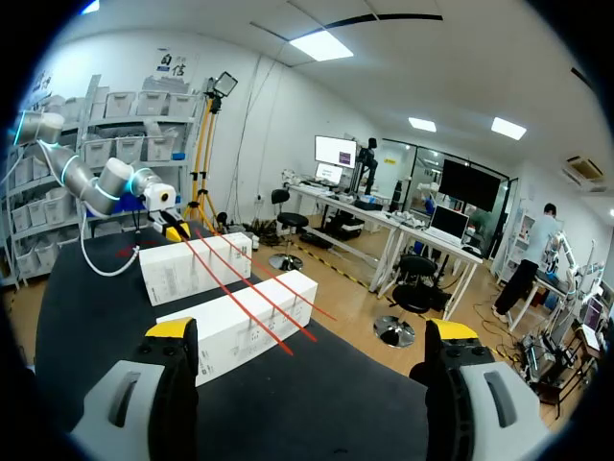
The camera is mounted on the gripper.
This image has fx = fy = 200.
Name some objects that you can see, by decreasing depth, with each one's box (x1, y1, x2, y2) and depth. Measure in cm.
computer monitor: [316, 162, 342, 184]; 255.0 cm
computer monitor: [316, 135, 357, 168]; 236.4 cm
black stool: [269, 189, 309, 271]; 218.7 cm
computer monitor: [430, 206, 469, 239]; 157.0 cm
large black screen: [438, 159, 501, 211]; 137.6 cm
black stool: [373, 255, 437, 348]; 132.1 cm
white plastic bin: [169, 93, 196, 117]; 128.8 cm
white cardboard box: [139, 232, 251, 305]; 34.1 cm
white cardboard box: [156, 271, 318, 386]; 23.6 cm

